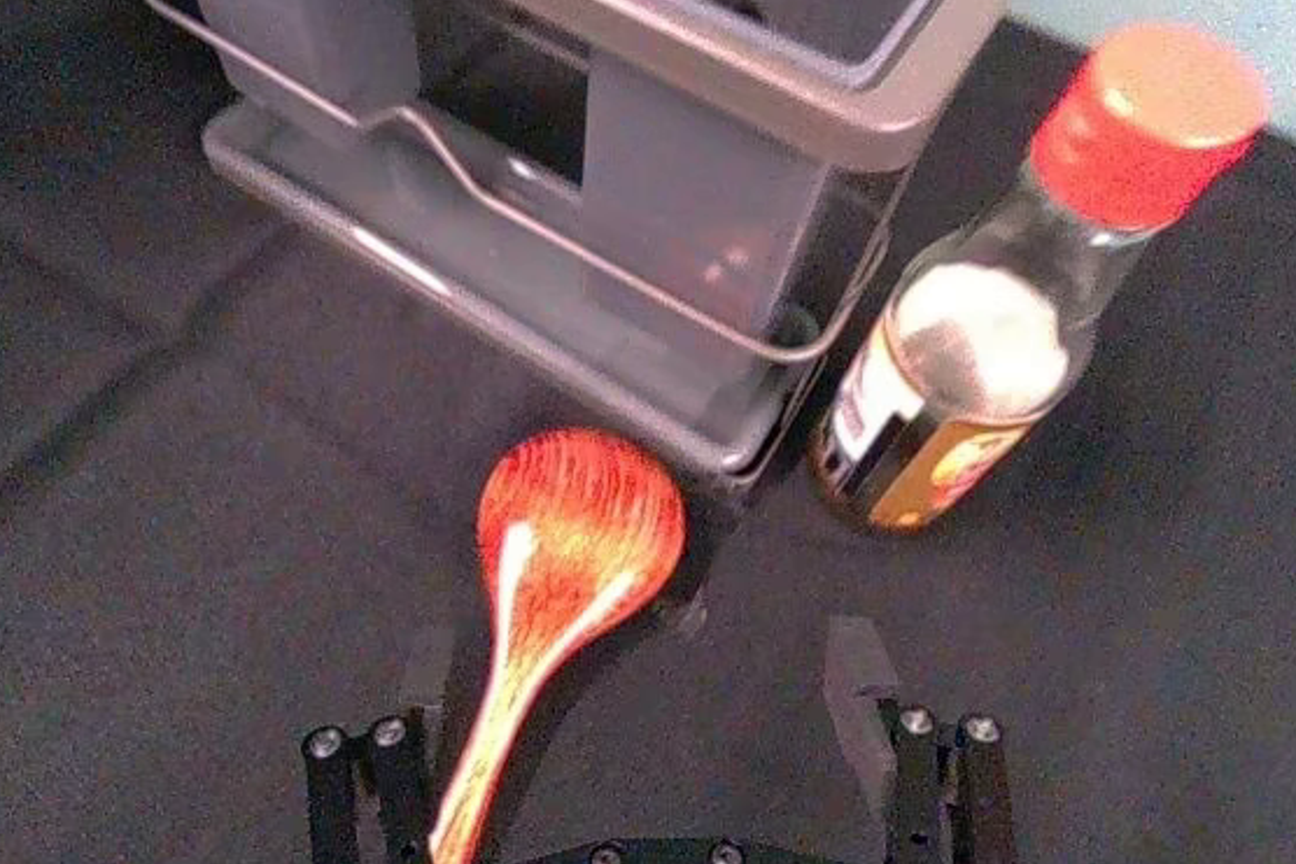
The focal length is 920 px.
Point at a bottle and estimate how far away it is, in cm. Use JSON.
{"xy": [984, 334], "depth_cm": 20.7}
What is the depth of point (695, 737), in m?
0.261
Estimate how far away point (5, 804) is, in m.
0.246
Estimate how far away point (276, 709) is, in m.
0.259
